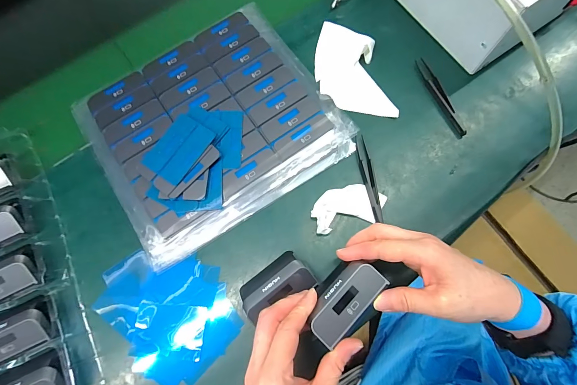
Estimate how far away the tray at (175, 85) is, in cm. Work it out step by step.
Edges: (113, 191), (313, 75)
Actual size parallel to the image plane ≈ 26.7 cm
Size in pixels = √((313 - 113)² + (191 - 75)²) = 231 px
Focal length ≈ 290 px
Depth = focal length × actual size / size in pixels = 290 × 26.7 / 231 = 33.5 cm
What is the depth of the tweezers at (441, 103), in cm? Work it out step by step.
Edges: (418, 59), (462, 137)
Actual size parallel to the image plane ≈ 10.9 cm
Size in pixels = √((462 - 418)² + (137 - 59)²) = 90 px
Depth = focal length × actual size / size in pixels = 290 × 10.9 / 90 = 35.1 cm
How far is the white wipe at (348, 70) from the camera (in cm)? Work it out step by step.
Edges: (325, 21), (397, 117)
Actual size parallel to the image plane ≈ 15.4 cm
Size in pixels = √((397 - 325)² + (117 - 21)²) = 120 px
Depth = focal length × actual size / size in pixels = 290 × 15.4 / 120 = 37.2 cm
